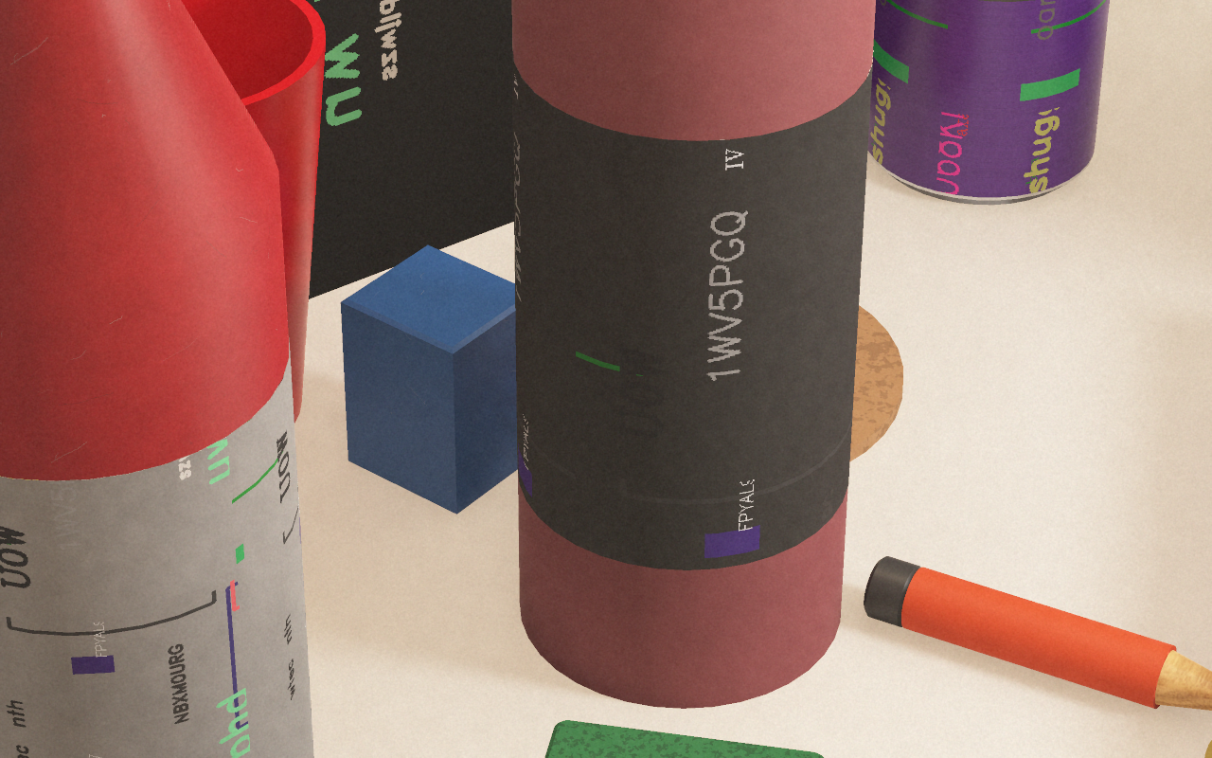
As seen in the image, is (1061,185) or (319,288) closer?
(1061,185)

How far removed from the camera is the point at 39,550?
0.60 meters

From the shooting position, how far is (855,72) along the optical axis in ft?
2.28

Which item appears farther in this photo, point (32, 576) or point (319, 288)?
point (319, 288)

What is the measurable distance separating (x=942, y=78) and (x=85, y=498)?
0.39 m

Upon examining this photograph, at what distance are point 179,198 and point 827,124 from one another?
170mm

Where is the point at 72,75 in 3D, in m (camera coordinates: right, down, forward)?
(-0.088, -0.050, 0.560)

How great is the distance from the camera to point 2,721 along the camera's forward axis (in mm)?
623

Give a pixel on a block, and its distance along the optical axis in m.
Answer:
[433, 378], 0.807 m

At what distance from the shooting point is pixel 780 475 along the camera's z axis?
0.74 meters

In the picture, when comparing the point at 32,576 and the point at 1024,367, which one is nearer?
the point at 32,576

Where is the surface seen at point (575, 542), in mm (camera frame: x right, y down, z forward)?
(-7, 36, 752)

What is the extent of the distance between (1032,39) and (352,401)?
21.7cm

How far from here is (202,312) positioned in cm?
58.0

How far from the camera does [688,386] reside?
2.350 ft

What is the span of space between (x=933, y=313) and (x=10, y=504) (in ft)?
1.20

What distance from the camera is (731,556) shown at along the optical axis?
74.4 centimetres

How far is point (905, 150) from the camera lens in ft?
3.08
